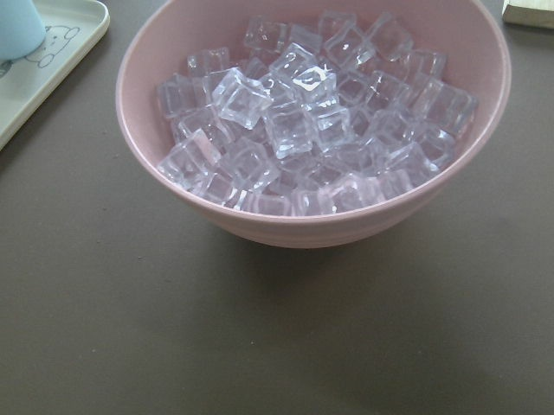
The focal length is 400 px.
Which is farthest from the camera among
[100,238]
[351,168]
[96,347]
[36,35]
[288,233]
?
[36,35]

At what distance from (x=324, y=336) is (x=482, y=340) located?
0.295 feet

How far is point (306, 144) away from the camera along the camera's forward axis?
0.755ft

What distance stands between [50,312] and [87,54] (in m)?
0.246

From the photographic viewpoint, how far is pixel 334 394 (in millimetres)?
224

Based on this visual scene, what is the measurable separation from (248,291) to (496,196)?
17.7 centimetres

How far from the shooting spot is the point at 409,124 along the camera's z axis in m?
0.227

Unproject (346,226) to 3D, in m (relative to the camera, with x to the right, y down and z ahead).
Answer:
(0.030, 0.007, 0.173)

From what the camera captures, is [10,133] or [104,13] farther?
[104,13]

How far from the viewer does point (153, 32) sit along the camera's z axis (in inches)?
9.11

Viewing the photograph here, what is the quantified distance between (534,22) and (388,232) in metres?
0.236

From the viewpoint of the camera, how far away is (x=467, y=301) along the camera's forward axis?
240mm

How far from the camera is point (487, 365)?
223mm

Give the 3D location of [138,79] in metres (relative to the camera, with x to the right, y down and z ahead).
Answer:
(-0.076, -0.072, 0.221)

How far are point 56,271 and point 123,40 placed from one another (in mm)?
228

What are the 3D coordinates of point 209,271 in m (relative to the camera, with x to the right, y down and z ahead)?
(-0.045, 0.041, 0.265)

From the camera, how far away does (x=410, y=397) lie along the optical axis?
0.720 feet

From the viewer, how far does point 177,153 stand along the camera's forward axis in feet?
0.708

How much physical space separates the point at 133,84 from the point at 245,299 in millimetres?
142

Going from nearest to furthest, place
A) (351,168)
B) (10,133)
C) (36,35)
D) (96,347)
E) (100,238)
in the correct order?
(351,168), (96,347), (100,238), (10,133), (36,35)

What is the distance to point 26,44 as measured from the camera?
0.374 meters
